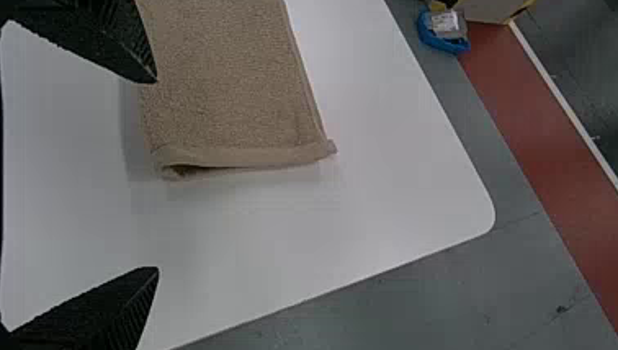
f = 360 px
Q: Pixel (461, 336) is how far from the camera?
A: 1.32 meters.
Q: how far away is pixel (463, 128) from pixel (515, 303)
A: 0.87 meters.
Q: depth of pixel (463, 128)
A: 1.88 meters.
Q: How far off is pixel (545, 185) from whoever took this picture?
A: 1.97 meters.
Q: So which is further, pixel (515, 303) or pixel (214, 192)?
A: Pixel (515, 303).
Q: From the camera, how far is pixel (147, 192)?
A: 0.27 meters.
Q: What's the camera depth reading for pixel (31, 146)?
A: 0.25 meters.
